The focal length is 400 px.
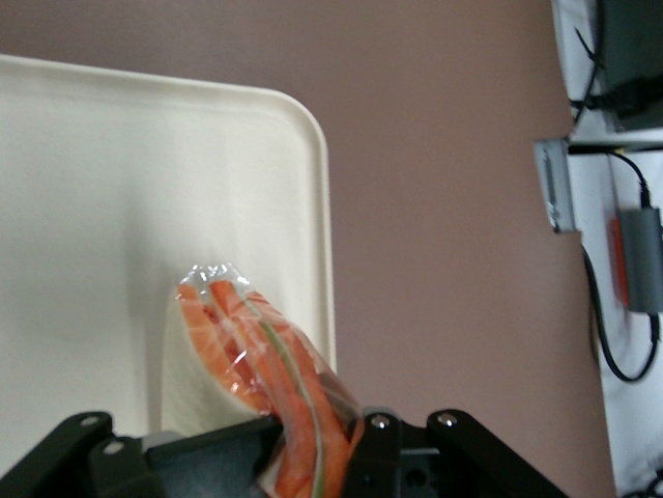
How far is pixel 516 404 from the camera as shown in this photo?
0.306 m

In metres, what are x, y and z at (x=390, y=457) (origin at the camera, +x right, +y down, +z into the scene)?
(0.012, 0.047, 0.090)

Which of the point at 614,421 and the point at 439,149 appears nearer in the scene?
the point at 439,149

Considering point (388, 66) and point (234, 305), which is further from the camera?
point (388, 66)

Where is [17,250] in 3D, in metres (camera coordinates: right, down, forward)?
(-0.151, 0.000, 0.186)

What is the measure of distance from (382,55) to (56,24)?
18.9 centimetres

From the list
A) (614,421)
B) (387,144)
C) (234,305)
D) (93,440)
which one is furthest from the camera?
(614,421)

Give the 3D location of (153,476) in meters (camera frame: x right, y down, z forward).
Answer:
(-0.040, 0.050, 0.086)

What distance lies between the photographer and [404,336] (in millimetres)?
269

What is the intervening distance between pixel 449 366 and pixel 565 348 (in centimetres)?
12.0

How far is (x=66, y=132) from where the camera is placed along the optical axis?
0.197 meters

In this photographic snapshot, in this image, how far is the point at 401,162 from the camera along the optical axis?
0.274 meters

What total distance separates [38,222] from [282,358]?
145 mm

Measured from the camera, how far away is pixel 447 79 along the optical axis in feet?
0.965

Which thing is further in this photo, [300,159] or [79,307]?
[300,159]

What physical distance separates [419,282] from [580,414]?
19.9 centimetres

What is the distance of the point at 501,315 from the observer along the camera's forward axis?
0.304 meters

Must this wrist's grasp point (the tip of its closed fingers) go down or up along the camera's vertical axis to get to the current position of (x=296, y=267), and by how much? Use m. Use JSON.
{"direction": "up", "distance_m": 0.043}

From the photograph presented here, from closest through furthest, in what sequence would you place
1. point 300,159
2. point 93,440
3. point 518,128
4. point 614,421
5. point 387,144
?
point 93,440 < point 300,159 < point 387,144 < point 518,128 < point 614,421

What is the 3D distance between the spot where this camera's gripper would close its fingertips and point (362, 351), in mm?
105

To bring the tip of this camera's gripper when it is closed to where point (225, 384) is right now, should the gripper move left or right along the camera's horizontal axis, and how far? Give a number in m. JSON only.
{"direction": "left", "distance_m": 0.027}

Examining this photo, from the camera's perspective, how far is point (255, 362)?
13.4 cm

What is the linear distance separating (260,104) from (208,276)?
0.344ft

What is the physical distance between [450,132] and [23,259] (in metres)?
0.271

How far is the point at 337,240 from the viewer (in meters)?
0.253

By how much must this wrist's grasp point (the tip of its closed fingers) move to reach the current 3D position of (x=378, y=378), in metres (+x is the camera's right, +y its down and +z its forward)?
(0.037, 0.031, 0.105)

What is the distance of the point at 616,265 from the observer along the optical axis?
37.0 cm
